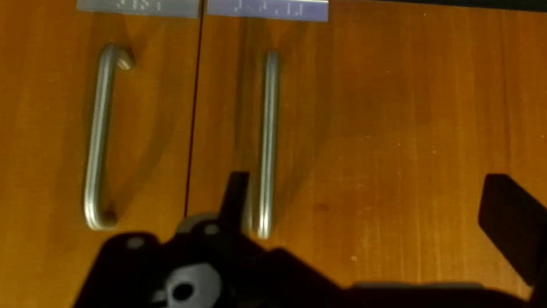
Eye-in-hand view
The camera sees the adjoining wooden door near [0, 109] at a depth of 10.2 in.
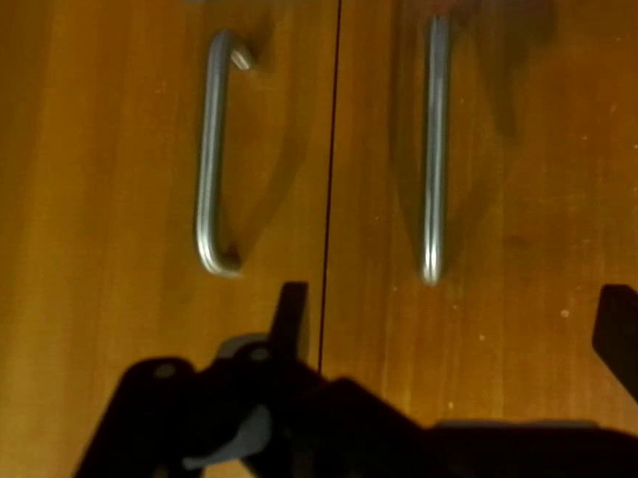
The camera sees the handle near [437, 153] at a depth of 7.5 in.
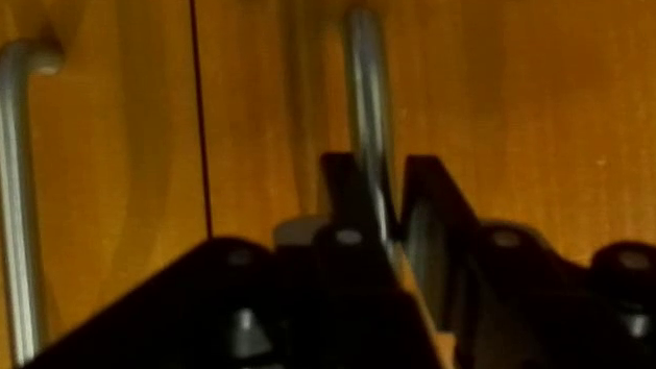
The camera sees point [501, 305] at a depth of 4.5 in.
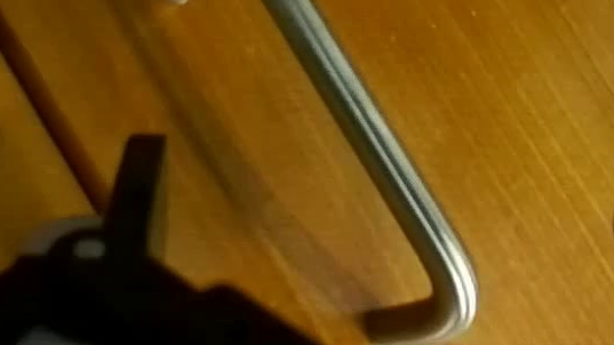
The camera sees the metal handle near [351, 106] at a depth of 6.6 in.
